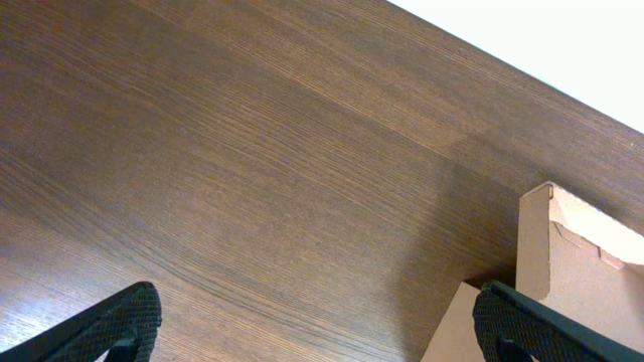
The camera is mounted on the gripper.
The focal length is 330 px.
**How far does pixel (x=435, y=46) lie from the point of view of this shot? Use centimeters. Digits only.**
42.3

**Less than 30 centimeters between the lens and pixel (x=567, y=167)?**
no

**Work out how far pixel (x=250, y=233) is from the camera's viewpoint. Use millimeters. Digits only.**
386

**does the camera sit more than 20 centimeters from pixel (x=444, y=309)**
yes

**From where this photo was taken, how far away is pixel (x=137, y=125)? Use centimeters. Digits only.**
38.0

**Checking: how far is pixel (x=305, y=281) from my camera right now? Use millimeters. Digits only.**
390

